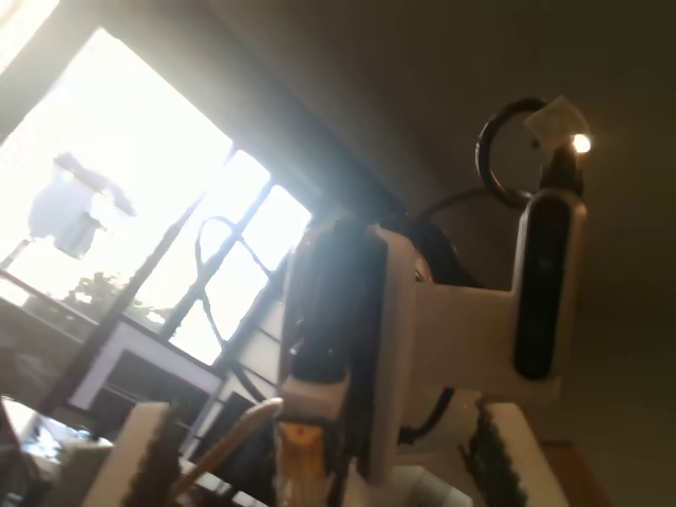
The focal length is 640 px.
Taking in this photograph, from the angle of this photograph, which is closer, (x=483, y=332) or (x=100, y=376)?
(x=483, y=332)

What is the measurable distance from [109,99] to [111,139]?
180mm

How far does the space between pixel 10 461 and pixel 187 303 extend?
1.317 m

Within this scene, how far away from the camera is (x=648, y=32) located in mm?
1687

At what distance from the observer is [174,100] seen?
3.115 metres

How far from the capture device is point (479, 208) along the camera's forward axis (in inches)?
113.62

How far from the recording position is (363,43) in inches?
86.33

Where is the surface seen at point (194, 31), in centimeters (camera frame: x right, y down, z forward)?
(-56.6, -88.9, 254.2)

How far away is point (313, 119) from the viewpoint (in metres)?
2.772

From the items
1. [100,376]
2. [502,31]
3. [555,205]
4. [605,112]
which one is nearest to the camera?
[555,205]

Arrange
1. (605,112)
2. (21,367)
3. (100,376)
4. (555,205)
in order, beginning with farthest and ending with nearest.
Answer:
(21,367)
(100,376)
(605,112)
(555,205)

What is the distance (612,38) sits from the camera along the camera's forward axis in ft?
5.762

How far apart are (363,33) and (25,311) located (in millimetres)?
1898

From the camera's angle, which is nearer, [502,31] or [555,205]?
[555,205]

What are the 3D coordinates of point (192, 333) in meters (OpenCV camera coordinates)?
(-0.746, 0.381, 3.284)

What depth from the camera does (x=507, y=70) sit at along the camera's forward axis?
204.1 cm

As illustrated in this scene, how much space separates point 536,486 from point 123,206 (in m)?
3.164

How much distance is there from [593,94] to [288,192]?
183.6 cm

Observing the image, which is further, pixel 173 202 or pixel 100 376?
pixel 173 202

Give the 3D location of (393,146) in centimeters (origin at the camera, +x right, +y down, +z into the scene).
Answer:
(22.7, -47.0, 270.5)

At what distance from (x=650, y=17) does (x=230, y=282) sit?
239.3cm

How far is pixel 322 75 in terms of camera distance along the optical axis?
246.0 cm

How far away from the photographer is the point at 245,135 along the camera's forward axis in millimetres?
3123
